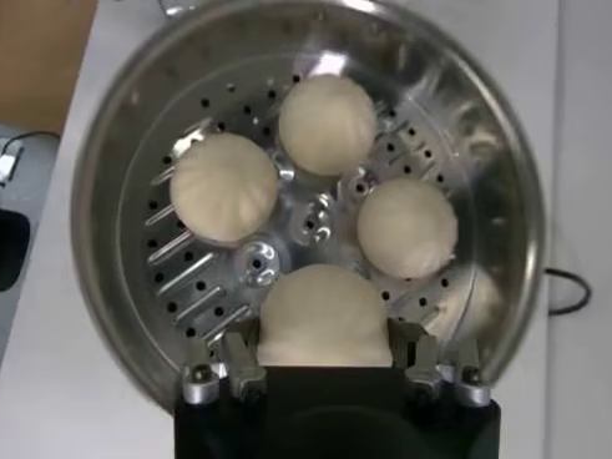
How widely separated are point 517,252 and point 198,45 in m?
0.26

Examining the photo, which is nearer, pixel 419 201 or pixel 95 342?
pixel 419 201

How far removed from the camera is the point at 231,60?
0.32 m

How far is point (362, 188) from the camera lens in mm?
328

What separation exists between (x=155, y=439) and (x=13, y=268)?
0.68 metres

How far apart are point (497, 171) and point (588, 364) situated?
0.33 m

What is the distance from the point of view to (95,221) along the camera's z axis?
0.805ft

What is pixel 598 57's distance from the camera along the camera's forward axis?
20.89 inches

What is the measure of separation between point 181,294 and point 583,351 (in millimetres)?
469

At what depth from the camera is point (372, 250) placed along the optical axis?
11.52 inches

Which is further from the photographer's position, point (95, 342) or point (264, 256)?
point (95, 342)

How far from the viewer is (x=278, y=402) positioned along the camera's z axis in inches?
5.62

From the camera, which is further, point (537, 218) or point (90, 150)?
point (537, 218)

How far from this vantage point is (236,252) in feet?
1.01

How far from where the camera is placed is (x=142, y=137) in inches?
11.90

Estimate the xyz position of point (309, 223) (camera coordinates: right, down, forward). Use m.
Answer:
(0.003, -0.004, 0.319)

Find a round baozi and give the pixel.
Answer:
[324, 316]

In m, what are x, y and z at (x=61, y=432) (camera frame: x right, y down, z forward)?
(-0.240, 0.198, 0.394)
